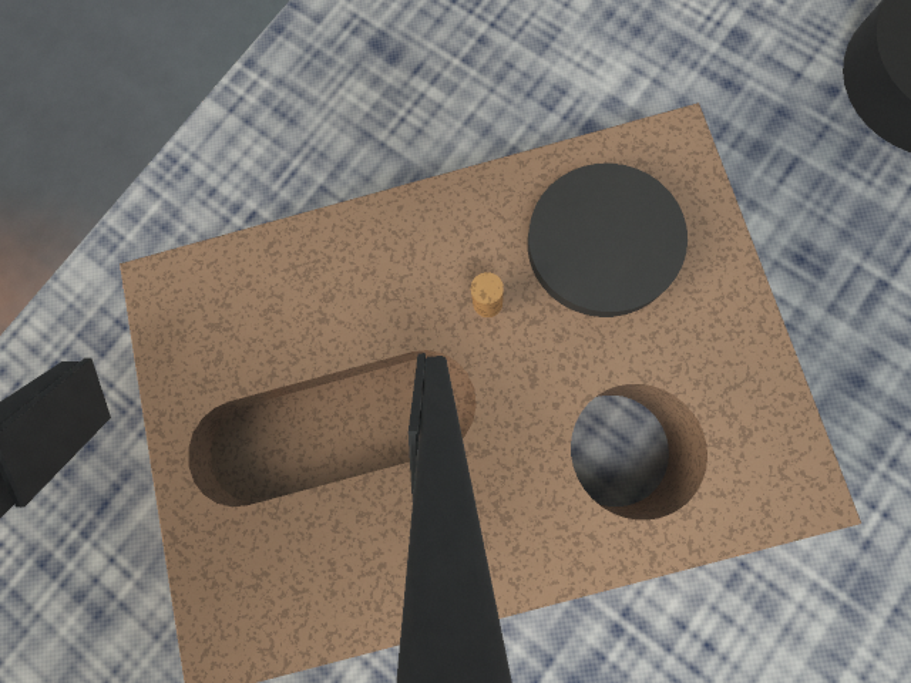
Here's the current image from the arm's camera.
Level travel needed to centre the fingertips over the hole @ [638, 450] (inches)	3
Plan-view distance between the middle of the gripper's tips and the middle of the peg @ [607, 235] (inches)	4
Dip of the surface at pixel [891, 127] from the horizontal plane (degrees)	90
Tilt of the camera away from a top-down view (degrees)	11
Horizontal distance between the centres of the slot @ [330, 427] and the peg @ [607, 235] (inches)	4
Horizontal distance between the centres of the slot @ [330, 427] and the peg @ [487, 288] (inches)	2
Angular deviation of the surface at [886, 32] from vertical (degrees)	90
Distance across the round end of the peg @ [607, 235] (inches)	2
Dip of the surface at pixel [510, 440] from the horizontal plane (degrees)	0
